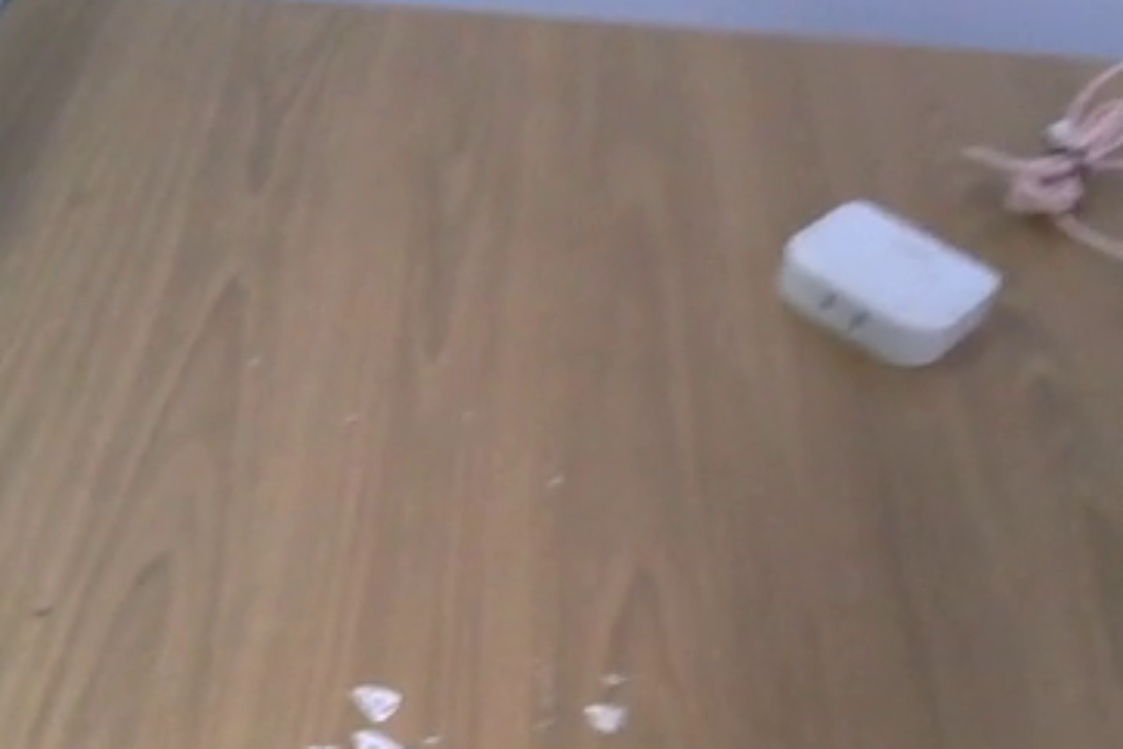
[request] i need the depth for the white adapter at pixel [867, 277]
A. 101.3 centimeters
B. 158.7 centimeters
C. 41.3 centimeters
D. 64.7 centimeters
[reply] C
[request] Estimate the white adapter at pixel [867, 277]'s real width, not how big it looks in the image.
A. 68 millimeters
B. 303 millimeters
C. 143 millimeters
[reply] A
